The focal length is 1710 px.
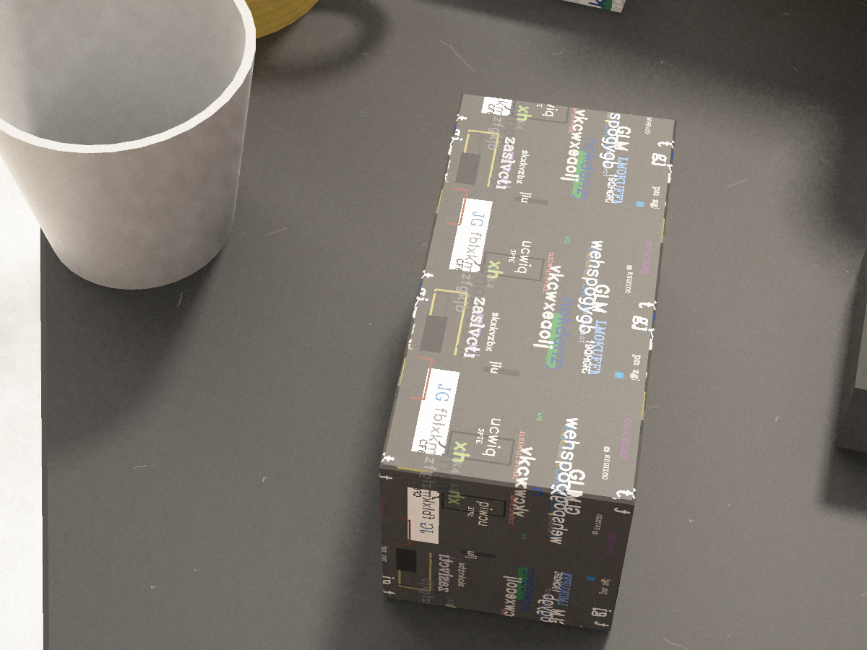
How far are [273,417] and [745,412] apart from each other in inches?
5.52

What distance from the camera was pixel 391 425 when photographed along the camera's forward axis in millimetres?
425

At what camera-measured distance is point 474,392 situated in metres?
0.432

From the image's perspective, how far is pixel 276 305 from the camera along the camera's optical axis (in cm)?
53.3

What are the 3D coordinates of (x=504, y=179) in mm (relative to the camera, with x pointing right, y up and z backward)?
(20, 40, -475)

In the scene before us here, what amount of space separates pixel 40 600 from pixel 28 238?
412mm

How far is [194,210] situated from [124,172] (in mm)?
36

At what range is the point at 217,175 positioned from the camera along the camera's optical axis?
0.507 m

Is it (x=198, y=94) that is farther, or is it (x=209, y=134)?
(x=198, y=94)

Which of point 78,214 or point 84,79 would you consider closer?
point 78,214

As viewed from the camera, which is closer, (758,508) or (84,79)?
(758,508)

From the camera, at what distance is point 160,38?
1.763 ft

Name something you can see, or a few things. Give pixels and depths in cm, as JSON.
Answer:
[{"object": "box", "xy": [528, 365], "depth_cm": 43.7}]

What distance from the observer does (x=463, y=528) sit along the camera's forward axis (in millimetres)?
435

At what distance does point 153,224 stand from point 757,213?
7.68 inches

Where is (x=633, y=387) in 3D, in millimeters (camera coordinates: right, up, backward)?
(51, -16, -433)

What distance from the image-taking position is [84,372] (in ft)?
1.696

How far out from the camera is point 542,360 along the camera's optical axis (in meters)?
0.438
